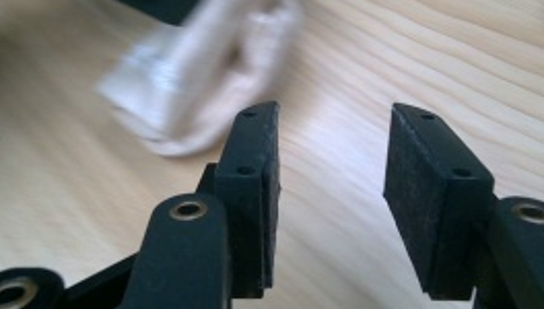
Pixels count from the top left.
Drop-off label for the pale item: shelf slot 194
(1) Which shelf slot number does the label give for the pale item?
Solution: Slot 194
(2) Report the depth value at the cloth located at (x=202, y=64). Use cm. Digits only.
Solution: 15
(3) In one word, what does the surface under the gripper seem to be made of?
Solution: Wood
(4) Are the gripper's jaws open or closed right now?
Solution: Open
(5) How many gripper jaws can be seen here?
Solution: There are two gripper jaws in view.
